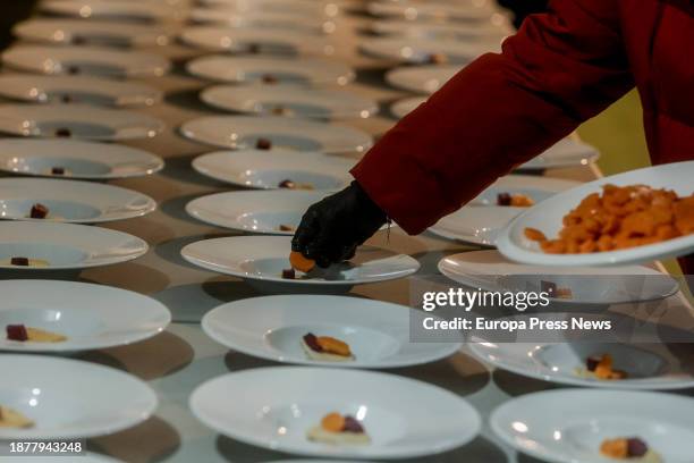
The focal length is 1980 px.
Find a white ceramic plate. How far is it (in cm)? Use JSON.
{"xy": [347, 392], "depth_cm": 195.3}
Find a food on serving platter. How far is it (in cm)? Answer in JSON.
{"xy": [339, 430], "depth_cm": 188.3}
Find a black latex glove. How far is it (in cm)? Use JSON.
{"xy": [338, 226], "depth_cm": 229.8}
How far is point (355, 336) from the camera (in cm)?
215.0
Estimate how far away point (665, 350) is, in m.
2.20
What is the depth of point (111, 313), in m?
2.11
